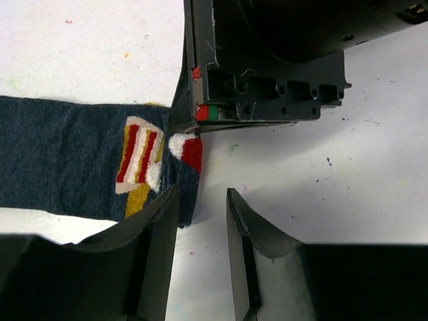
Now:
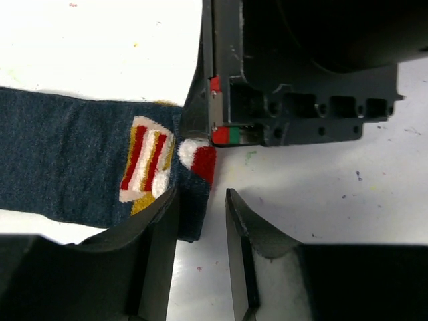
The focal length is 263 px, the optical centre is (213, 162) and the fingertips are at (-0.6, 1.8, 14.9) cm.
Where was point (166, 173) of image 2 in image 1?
[158, 165]
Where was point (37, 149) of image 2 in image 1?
[38, 149]
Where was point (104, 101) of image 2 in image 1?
[99, 105]
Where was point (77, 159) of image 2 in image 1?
[75, 157]
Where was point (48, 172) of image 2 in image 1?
[49, 170]
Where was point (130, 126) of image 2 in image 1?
[123, 125]
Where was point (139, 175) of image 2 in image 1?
[133, 169]
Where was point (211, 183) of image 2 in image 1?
[200, 172]
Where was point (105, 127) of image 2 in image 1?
[100, 127]
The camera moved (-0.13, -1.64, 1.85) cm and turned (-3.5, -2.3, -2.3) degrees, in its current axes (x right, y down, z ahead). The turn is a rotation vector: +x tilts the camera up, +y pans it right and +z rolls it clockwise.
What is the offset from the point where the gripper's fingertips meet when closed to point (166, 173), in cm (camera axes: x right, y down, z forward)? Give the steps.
Match in image 1: (158, 165)
Lens distortion: small
Corrected for the turn = (158, 165) rotated by (3.5, 2.3, 2.3) degrees = (169, 147)
Shift in y = 147 - 173 = -26 px
Pixels from centre = 147 - 162 = -15 px
Depth = (focal length · move down - pixels from centre · move ahead) / shift = (263 · (-1.64) - (-15) · 1.85) / (-26) = (-431.32 - (-27.75)) / (-26) = -403.57 / (-26) = 15.5 cm
Right of the camera = (x - centre x) · depth / focal length = (166 - 213) · 15.5 / 263 = -2.8 cm
Down from the camera = (y - centre y) · depth / focal length = (173 - 162) · 15.5 / 263 = 0.6 cm
Offset = (right, down, depth) - fingertips = (-2.8, 0.6, 15.5) - (-0.6, 1.8, 14.9) = (-2.2, -1.2, 0.6) cm
Is that point where the fingertips would close? maybe
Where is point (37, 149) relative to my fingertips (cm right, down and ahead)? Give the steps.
Match in image 1: (38, 149)
Lens distortion: small
Corrected for the turn = (38, 149) rotated by (3.5, 2.3, 2.3) degrees = (53, 127)
Shift in y = 127 - 149 = -22 px
Pixels from centre = 127 - 162 = -35 px
Depth = (focal length · move down - pixels from centre · move ahead) / shift = (263 · (-1.64) - (-35) · 1.85) / (-22) = (-431.32 - (-64.75)) / (-22) = -366.57 / (-22) = 16.7 cm
Right of the camera ≈ -11.4 cm
Down from the camera ≈ -0.8 cm
Offset = (right, down, depth) - fingertips = (-11.4, -0.8, 16.7) - (-0.6, 1.8, 14.9) = (-10.8, -2.6, 1.8) cm
Is that point where the fingertips would close? no
